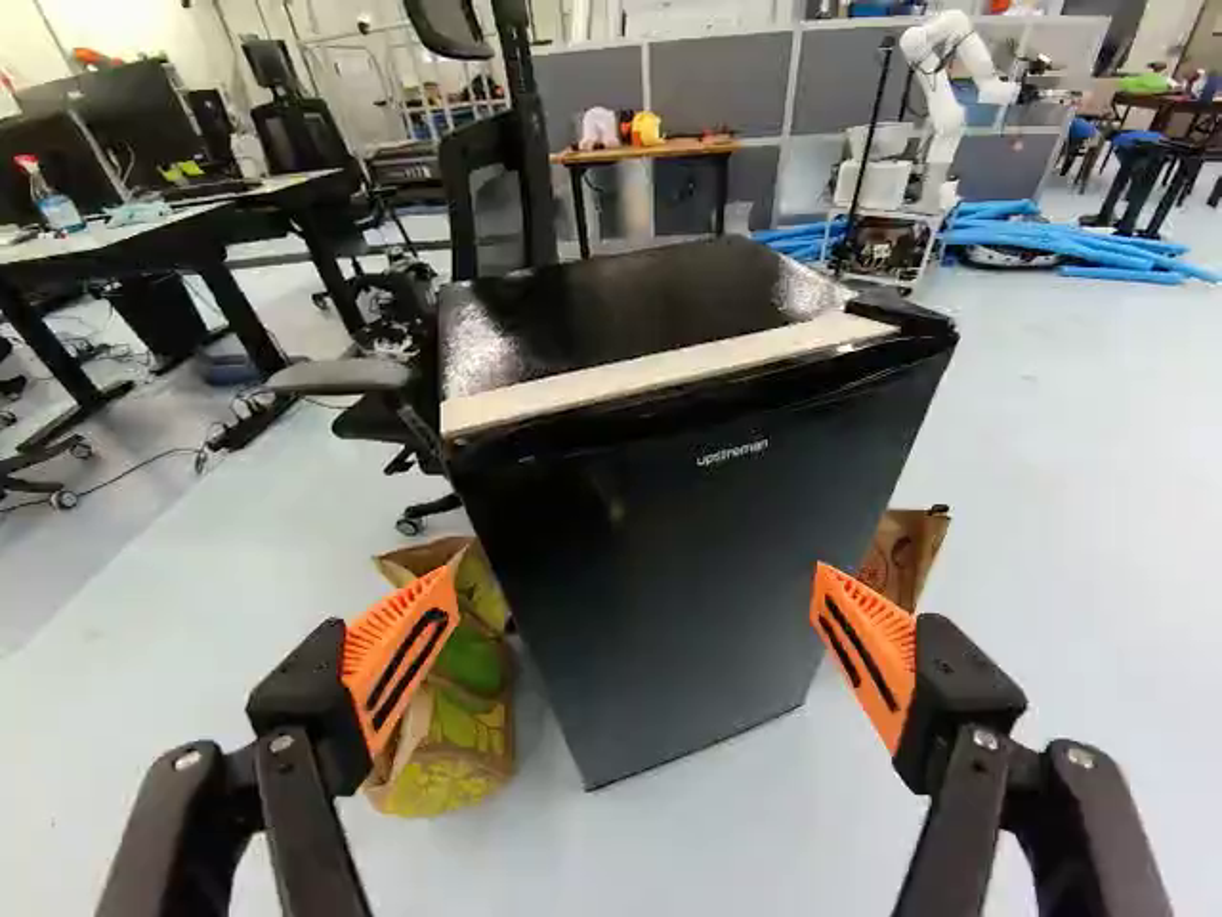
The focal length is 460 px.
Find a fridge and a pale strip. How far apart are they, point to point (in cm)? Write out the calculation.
Fridge: at (667, 575), depth ≈ 49.4 cm
Pale strip: at (659, 373), depth ≈ 39.4 cm
Offset across the image ≈ 19.7 cm
Depth offset = 49.4 − 39.4 = 10.0 cm
Straight-line distance = √(offset across the image² + depth offset²) = √(19.7² + 10.0²) = 22.1 cm
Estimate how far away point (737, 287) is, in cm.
53.6
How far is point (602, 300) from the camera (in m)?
0.536
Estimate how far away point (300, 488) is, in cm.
159.2
